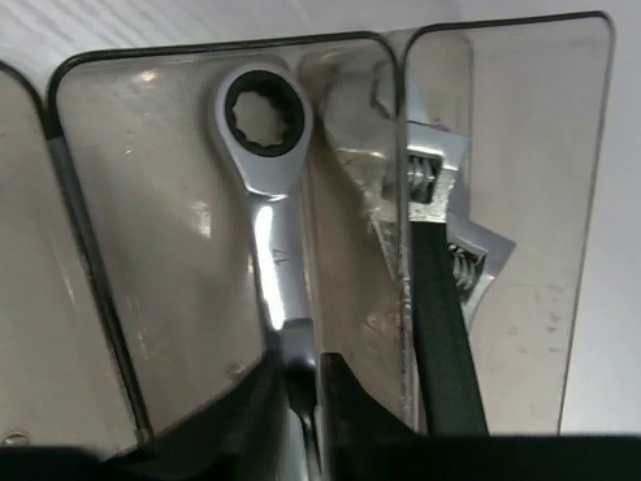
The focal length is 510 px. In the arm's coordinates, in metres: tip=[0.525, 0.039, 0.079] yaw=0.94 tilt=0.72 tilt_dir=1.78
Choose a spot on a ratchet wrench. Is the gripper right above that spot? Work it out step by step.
Ratchet wrench: at (269, 170)
Going straight down, the gripper lands at: (281, 340)
Offset right in the picture ≈ 0.003 m
Offset up in the picture ≈ 0.052 m
Picture right, in the arm's axes = (cos(yaw), sin(yaw)) = (cos(0.94), sin(0.94)) = (0.590, 0.808)
Picture up, in the arm's axes = (-sin(yaw), cos(yaw)) = (-0.808, 0.590)
Move = offset right · picture right + offset up · picture up = 0.003 · (0.590, 0.808) + 0.052 · (-0.808, 0.590) = (-0.040, 0.033) m
Goal = tip + move = (0.525, 0.039) + (-0.040, 0.033) = (0.485, 0.072) m
Distance to move = √((-0.040)² + 0.033²) = 0.052 m
Lined up (within 0.02 m)? 0.052 ≥ 0.02, so no
